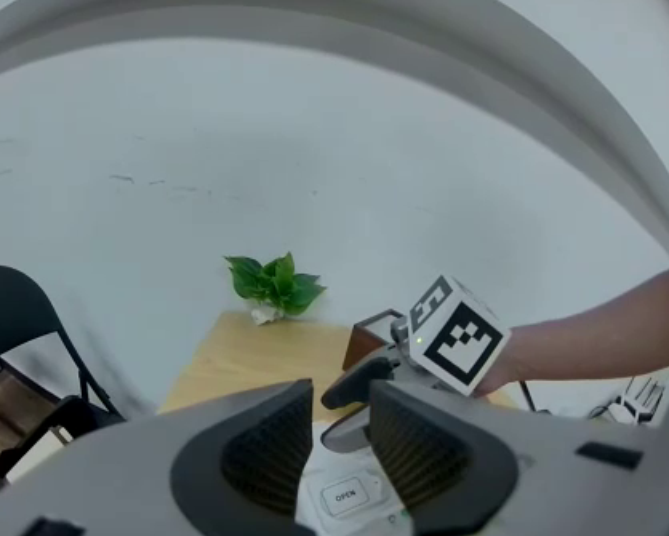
Q: please estimate depth for the point at (197, 303)
a. 8.7 centimeters
b. 16.1 centimeters
c. 55.8 centimeters
d. 30.0 centimeters
A: c.
Q: Is the point at (229, 96) nearer to the point the photo was taken from than the point at (173, 239)?
a. Yes
b. No
A: a.
Q: Between the point at (173, 239) and the point at (229, 96), how far is it?
a. 52.0 centimeters
b. 34.6 centimeters
c. 23.0 centimeters
d. 78.3 centimeters
A: b.
Q: Estimate how far from the lens the point at (173, 268) is.
a. 29.8 centimeters
b. 53.2 centimeters
A: b.
Q: Give me the depth of the point at (184, 338).
a. 99.7 centimeters
b. 58.3 centimeters
c. 34.1 centimeters
d. 170.7 centimeters
A: b.
Q: Along the viewing direction, how far away is the point at (455, 133)?
a. 31.5 centimeters
b. 47.6 centimeters
A: b.
